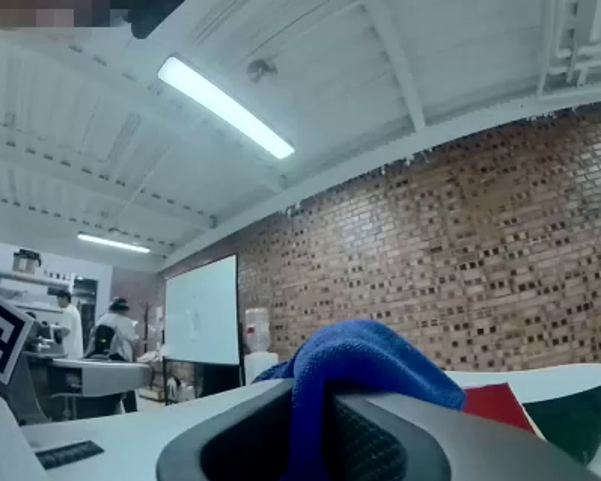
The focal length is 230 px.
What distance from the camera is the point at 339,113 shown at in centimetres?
239.6

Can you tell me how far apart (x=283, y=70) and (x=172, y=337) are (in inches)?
119.53

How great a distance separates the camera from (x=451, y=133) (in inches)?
81.40

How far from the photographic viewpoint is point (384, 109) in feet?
7.636

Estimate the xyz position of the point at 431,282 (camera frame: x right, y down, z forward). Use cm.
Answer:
(113.8, 34.7, 179.4)

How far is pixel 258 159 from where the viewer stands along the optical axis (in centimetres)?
300.2

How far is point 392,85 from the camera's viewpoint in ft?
6.733

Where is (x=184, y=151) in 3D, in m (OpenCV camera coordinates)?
(-1.479, -1.164, 2.740)

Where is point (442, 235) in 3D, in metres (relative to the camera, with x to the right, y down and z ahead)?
(1.263, -0.065, 1.859)

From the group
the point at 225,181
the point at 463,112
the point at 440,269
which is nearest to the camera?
the point at 440,269

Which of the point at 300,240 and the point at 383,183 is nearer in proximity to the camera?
the point at 383,183

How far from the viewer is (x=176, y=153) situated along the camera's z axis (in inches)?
107.57

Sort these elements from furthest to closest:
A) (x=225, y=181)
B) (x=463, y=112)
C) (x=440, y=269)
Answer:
(x=225, y=181)
(x=463, y=112)
(x=440, y=269)

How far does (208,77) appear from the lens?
1461mm

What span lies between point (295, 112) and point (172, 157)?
5.581 feet

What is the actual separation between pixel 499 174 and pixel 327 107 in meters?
1.819

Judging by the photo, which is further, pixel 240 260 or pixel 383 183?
pixel 240 260

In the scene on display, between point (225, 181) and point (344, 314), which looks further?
point (225, 181)

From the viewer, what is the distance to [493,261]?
153.8 centimetres

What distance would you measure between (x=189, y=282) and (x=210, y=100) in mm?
1851

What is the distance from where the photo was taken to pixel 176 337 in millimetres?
2307

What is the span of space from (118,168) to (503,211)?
451.1 centimetres

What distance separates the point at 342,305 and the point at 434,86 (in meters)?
2.503
